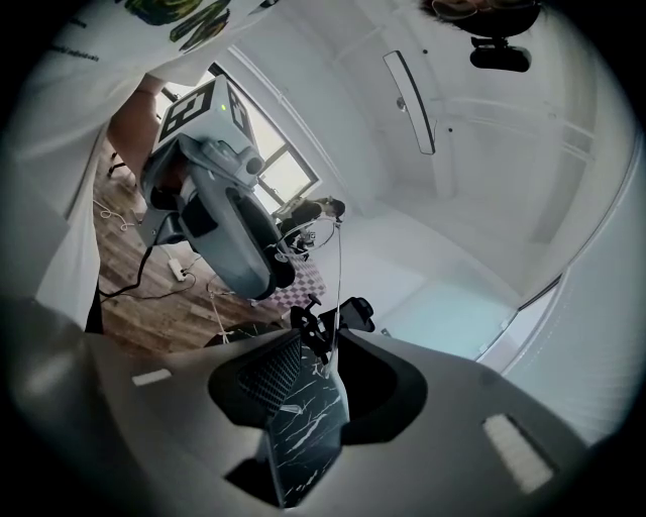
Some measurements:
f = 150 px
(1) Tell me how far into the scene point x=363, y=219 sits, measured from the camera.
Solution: Looks like 320 centimeters.
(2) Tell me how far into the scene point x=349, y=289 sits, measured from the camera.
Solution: Looks like 235 centimeters.
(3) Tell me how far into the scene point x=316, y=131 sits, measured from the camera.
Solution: Looks like 227 centimeters.
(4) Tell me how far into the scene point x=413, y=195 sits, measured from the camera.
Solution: Looks like 276 centimeters.
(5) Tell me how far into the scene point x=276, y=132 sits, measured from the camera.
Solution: Looks like 241 centimeters.
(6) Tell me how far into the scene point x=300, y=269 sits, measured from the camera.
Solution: Looks like 180 centimeters.
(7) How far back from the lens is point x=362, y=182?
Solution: About 302 centimeters from the camera.
